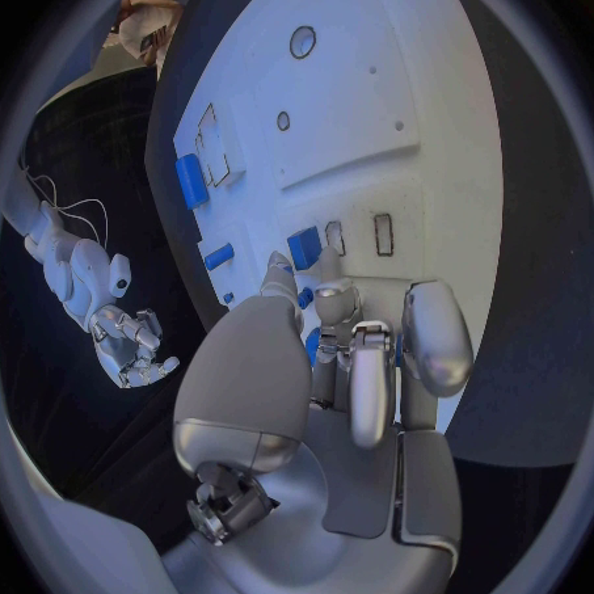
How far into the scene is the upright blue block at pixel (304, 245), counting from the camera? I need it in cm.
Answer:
12.9
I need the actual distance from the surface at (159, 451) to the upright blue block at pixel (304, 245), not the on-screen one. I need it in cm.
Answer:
99.8
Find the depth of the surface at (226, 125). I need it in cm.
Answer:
14.4
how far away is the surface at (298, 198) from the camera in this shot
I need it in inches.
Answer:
5.6
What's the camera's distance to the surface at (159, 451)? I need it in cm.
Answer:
57.4
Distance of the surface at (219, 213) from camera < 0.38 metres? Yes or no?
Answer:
yes
